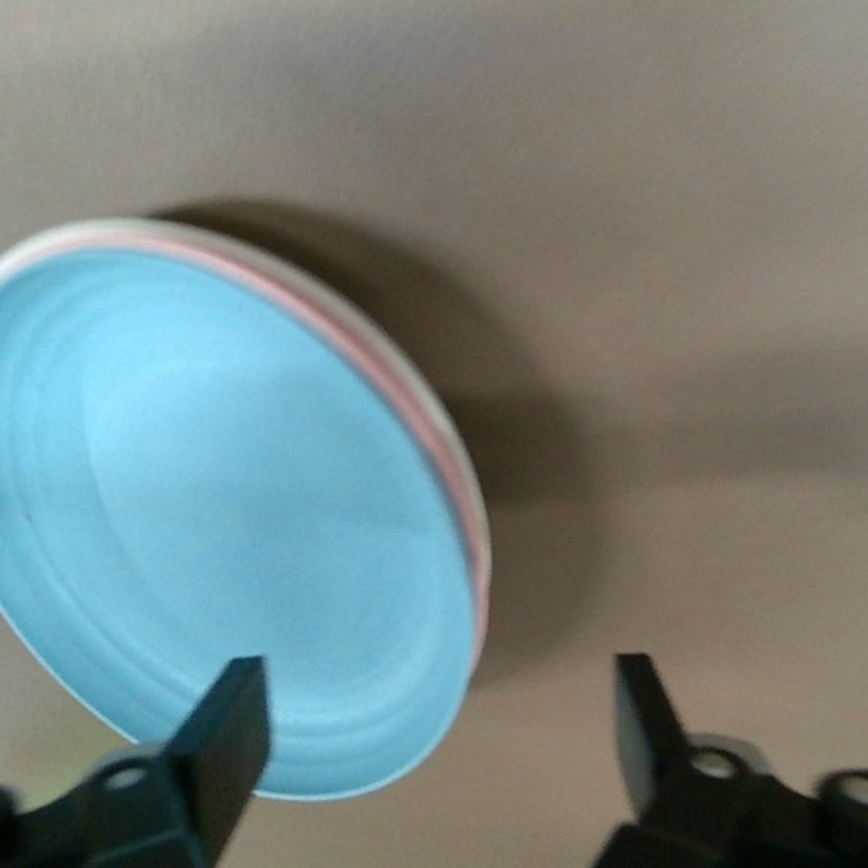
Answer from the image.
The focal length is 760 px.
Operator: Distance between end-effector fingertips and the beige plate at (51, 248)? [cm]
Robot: 15.4 centimeters.
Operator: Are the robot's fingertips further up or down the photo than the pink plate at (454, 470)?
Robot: Down.
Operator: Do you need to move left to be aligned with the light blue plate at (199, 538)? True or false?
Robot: True.
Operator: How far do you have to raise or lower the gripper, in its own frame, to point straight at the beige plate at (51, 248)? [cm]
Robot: Up by 9.7 centimeters.
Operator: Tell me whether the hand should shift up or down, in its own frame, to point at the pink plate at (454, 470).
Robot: Up.
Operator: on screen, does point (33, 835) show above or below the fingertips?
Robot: Below.
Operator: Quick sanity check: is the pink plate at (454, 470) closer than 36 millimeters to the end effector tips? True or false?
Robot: False.
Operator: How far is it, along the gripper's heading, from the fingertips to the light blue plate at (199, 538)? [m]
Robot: 0.103 meters.
